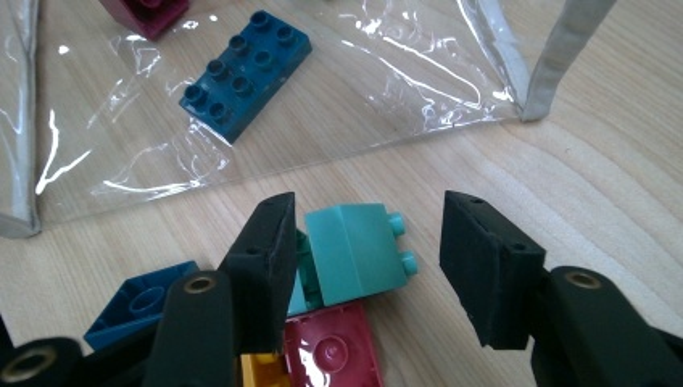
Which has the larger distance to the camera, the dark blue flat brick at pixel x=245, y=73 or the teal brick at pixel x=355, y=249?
dark blue flat brick

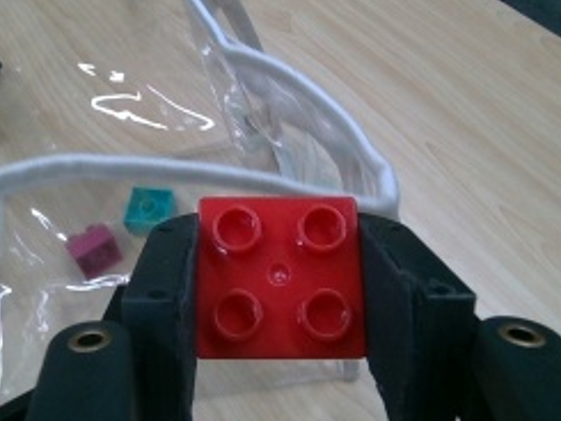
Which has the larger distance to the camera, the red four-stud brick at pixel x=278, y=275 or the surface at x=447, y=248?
surface at x=447, y=248

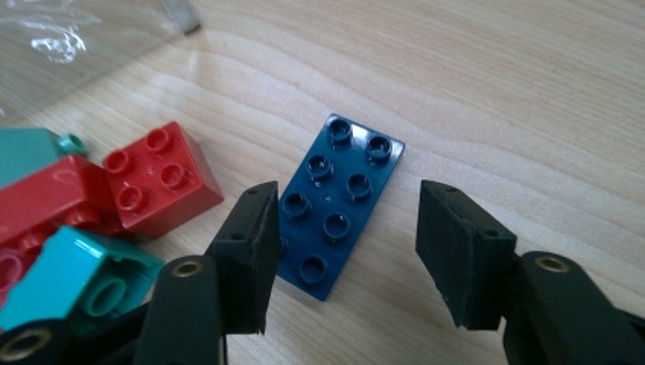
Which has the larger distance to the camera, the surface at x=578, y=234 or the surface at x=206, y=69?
surface at x=206, y=69

